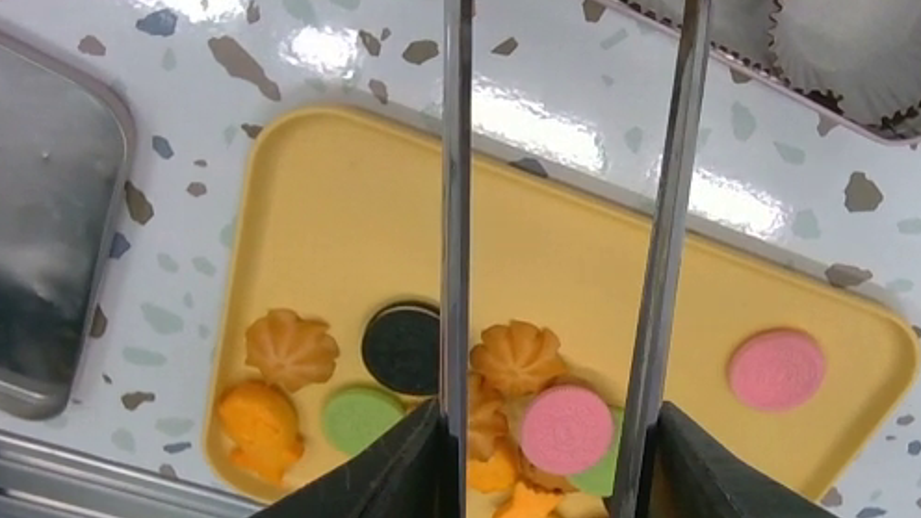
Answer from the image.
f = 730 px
One person says the silver lid is left of the cookies in the camera view; another says right. Which word did the mistaken person use: right or left?

right

If the silver lid were pushed directly away from the cookies, would it move to the left or right in the image?

left

